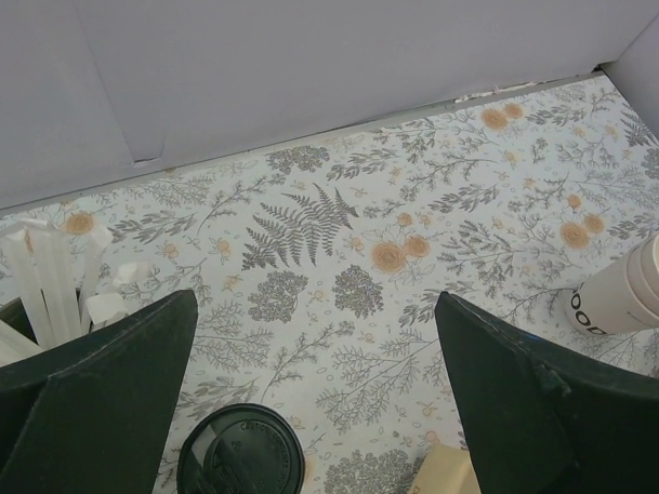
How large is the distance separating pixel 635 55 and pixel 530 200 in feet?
1.191

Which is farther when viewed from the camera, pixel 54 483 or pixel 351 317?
pixel 351 317

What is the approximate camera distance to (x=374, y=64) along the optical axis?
514 millimetres

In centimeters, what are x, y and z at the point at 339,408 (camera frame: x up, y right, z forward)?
(-16.4, 1.0, 43.0)

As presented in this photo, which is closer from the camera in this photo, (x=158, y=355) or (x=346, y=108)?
(x=158, y=355)

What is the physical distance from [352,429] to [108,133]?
1.321ft

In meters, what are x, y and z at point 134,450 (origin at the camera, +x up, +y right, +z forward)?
(-0.049, -0.047, 0.100)

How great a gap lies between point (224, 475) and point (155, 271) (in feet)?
0.802

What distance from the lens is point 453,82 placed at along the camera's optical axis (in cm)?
61.0

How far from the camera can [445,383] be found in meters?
0.457

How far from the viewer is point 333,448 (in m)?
0.413

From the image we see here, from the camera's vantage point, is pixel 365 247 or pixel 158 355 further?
pixel 365 247

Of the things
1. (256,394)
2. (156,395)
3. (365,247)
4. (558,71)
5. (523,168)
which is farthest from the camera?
(558,71)

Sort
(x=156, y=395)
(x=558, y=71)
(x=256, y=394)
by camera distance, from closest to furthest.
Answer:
(x=156, y=395)
(x=256, y=394)
(x=558, y=71)

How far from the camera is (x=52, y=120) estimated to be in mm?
408

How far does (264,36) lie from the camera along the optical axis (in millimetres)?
415

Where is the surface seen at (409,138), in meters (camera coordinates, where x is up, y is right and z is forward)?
(0.149, 0.111, 0.590)

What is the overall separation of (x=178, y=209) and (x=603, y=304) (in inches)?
18.95

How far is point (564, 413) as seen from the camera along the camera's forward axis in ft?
0.243

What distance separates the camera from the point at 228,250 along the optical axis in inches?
18.94

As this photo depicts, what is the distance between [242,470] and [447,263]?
33.5 cm

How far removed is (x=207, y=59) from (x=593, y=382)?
433 mm

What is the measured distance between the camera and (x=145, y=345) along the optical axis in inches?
4.18
